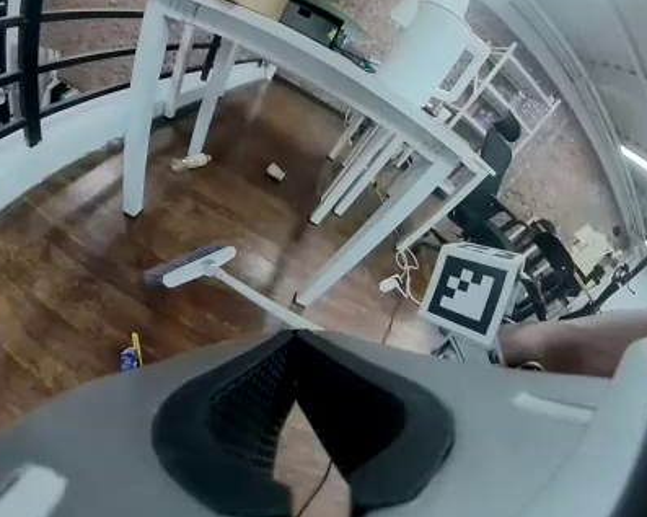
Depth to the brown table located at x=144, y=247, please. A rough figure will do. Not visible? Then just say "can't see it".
can't see it
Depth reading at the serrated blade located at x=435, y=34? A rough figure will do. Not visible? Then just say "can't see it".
can't see it
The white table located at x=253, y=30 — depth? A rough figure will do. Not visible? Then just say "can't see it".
0.33 m
